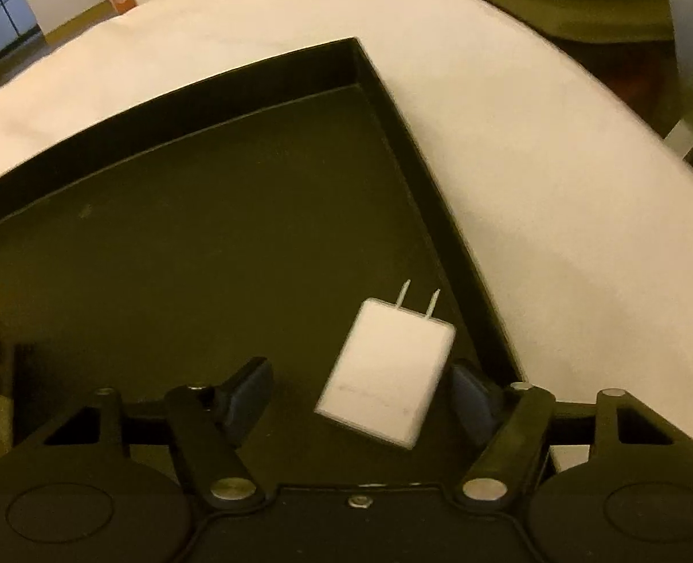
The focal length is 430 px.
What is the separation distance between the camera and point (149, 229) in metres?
0.212

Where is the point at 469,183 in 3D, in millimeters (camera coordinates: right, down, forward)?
(58, -46, 194)

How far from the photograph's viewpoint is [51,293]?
0.202m

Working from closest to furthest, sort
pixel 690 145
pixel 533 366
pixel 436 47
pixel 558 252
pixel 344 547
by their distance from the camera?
pixel 344 547
pixel 533 366
pixel 558 252
pixel 436 47
pixel 690 145

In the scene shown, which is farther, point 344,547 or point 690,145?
point 690,145

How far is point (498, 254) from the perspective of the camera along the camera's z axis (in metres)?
0.173

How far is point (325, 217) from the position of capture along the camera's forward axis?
19.8cm

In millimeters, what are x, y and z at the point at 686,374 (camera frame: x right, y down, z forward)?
(136, 39, 129)

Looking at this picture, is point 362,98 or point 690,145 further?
point 690,145

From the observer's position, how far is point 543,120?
20.9cm

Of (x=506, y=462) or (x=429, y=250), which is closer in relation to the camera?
(x=506, y=462)

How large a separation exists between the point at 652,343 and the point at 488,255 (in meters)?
0.081

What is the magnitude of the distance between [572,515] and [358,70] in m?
0.245

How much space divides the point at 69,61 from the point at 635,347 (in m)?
0.628

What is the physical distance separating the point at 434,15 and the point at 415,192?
0.662 feet

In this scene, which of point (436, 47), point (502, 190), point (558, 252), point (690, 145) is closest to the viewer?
point (558, 252)

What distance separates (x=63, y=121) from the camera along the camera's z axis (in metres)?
0.317

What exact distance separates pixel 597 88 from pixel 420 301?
190mm

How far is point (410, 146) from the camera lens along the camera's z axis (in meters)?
0.181

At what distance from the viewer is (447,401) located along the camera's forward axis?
5.91 inches

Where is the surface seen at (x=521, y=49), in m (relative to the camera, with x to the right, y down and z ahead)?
(0.122, -0.162, 0.250)

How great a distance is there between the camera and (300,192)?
0.680ft

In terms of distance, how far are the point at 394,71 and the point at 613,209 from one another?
0.161 m
